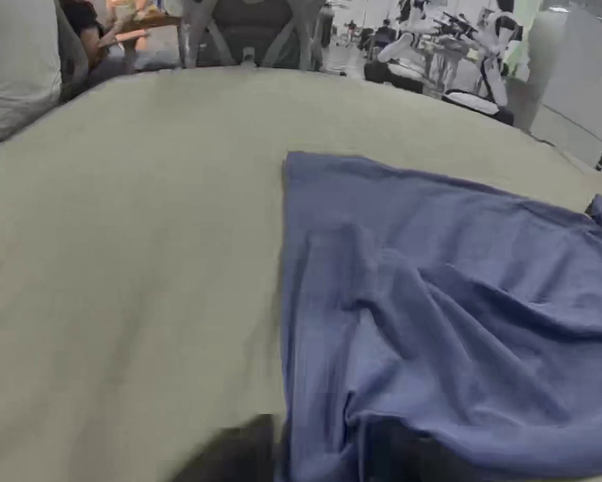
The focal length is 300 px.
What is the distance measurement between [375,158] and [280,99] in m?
0.299

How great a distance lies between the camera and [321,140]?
0.394 meters

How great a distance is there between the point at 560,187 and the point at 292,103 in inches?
22.36

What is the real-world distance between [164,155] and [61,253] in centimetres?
17.5

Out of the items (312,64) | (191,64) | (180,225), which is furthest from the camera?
(312,64)

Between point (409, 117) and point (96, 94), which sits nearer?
point (409, 117)

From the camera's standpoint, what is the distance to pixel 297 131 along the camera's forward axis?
41.2 cm

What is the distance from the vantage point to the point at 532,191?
39.1cm

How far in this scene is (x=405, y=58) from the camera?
3122 millimetres

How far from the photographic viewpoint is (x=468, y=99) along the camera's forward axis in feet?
7.626

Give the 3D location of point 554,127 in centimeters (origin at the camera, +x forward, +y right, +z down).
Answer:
(217.0, 247.4, -129.0)

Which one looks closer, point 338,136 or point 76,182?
point 76,182

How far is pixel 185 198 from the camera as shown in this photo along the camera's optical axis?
25.9 centimetres

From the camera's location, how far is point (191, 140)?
36.9cm

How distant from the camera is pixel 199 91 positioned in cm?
60.3

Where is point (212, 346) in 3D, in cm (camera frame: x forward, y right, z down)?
(15.5, -5.1, 5.7)

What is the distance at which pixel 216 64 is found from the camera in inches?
36.30

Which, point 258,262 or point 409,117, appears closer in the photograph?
point 258,262

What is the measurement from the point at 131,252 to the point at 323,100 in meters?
0.515

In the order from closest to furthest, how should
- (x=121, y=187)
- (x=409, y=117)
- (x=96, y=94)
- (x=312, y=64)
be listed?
(x=121, y=187) → (x=409, y=117) → (x=96, y=94) → (x=312, y=64)

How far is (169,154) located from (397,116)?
1.457 ft

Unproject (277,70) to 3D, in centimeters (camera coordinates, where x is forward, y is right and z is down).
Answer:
(85.6, -8.1, -53.9)

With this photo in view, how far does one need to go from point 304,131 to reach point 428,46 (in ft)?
12.115
